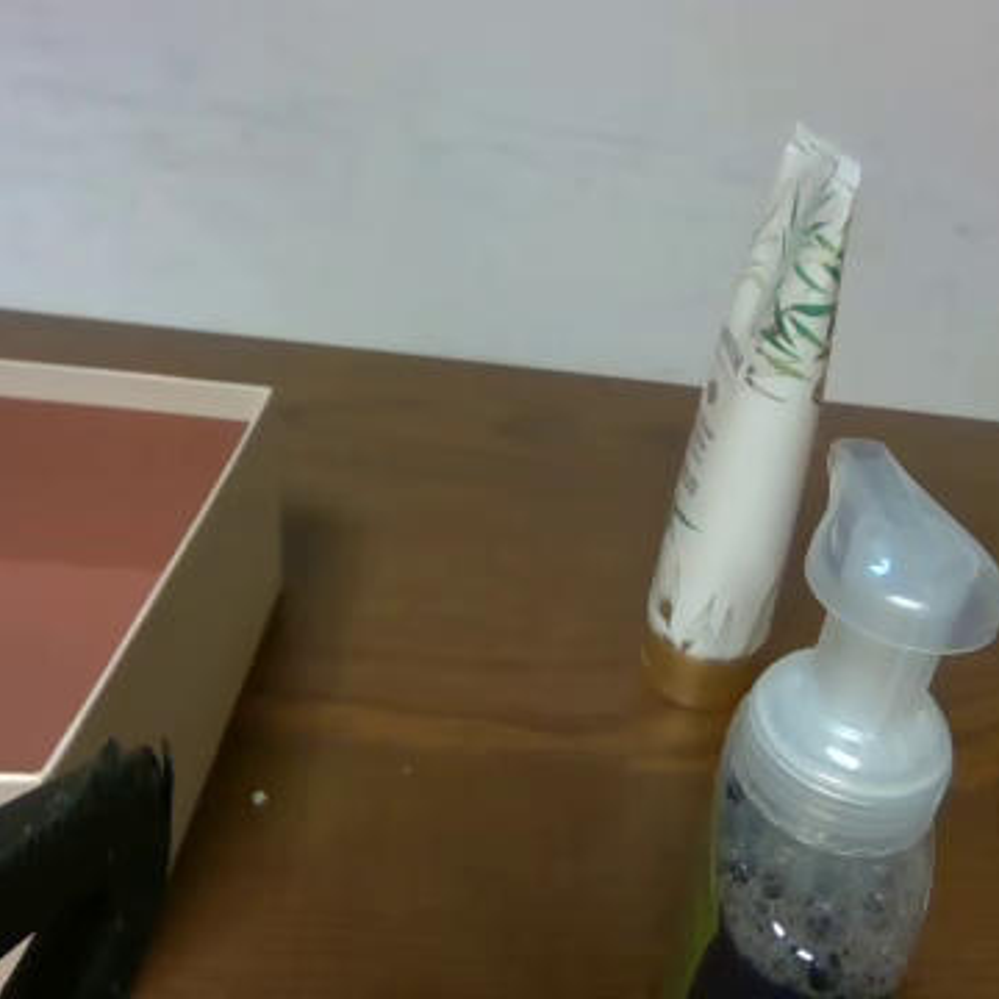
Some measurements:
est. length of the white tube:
20.6 cm
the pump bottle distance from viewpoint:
16.5 cm
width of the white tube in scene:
4.1 cm
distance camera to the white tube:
28.9 cm
